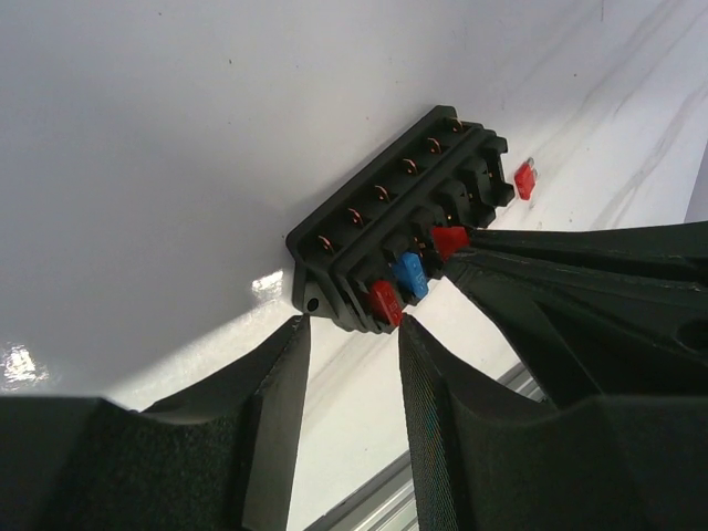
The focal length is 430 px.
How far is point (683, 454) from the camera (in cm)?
3.1
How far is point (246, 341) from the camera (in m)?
0.156
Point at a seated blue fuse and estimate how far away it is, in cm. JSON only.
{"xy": [409, 271], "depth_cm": 14.8}
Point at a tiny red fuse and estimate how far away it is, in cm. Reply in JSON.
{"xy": [524, 177], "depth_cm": 24.5}
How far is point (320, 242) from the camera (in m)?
0.150
